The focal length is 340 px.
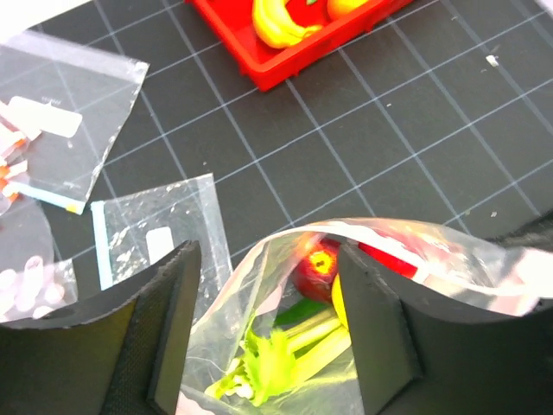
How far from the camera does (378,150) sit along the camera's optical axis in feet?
1.669

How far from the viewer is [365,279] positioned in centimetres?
10.7

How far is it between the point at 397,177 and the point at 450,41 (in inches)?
10.25

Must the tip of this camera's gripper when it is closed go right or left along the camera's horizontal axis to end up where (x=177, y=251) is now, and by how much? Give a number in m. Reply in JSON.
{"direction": "left", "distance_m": 0.036}

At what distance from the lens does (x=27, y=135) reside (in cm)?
51.5

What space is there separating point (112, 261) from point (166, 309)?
42.2cm

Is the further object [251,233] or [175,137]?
[175,137]

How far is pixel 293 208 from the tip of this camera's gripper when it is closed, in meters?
0.340

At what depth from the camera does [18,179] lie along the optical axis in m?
0.497

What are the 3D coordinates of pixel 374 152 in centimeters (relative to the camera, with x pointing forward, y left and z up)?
(50.8, -14.6, 8.5)

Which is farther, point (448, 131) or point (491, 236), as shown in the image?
point (448, 131)

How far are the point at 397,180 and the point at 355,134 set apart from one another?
93 millimetres

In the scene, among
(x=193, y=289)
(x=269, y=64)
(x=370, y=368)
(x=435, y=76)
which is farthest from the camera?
(x=435, y=76)

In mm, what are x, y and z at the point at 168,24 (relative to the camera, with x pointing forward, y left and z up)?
(568, 183, 312)

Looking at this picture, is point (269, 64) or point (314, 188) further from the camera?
point (314, 188)

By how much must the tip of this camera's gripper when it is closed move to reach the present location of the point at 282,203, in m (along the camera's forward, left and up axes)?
(0.341, -0.012, 0.026)

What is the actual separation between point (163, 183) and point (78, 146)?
0.491ft

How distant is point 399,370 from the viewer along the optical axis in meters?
0.079

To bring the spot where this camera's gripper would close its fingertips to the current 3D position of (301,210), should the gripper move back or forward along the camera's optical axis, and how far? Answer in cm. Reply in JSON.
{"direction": "forward", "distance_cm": 33.8}

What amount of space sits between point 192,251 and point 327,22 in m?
0.543

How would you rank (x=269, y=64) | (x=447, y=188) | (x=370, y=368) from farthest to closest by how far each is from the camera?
(x=447, y=188) → (x=269, y=64) → (x=370, y=368)

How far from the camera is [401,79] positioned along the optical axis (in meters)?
0.537

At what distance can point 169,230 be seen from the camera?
482 mm

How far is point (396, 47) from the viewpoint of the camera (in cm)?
55.2

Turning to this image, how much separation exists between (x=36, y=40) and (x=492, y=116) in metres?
0.748

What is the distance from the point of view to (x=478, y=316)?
0.212 ft

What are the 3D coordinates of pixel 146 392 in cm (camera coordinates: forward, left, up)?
(8.5, 3.3, -4.6)
